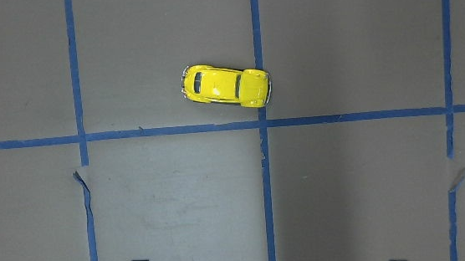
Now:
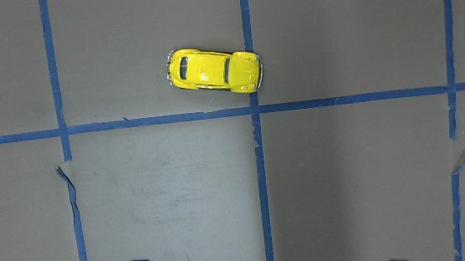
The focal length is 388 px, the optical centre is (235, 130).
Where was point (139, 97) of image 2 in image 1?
[154, 108]
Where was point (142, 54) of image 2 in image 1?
[159, 69]
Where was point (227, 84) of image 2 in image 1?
[237, 99]
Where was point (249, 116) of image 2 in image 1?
[257, 130]
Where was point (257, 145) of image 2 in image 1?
[263, 157]
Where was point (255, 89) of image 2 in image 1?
[263, 105]
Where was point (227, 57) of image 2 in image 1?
[239, 74]
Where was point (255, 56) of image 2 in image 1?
[264, 73]
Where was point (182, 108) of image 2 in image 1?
[194, 120]
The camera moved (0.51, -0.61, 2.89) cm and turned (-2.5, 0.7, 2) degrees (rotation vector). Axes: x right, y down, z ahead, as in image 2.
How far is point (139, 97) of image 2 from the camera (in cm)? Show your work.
In image 1: (154, 108)
Lens distortion: small
With the camera's turn undone = (154, 108) rotated by (2.5, -0.7, -2) degrees = (148, 94)
Disparity in x = 148 − 139 = 9 px, too small to triangulate
Depth by eye ≈ 47.6 cm
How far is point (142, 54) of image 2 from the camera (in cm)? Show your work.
In image 1: (159, 69)
Lens distortion: small
With the camera's turn undone = (159, 69) rotated by (2.5, -0.7, -2) degrees = (151, 54)
Disparity in x = 151 − 142 = 9 px, too small to triangulate
Depth by eye ≈ 47.0 cm
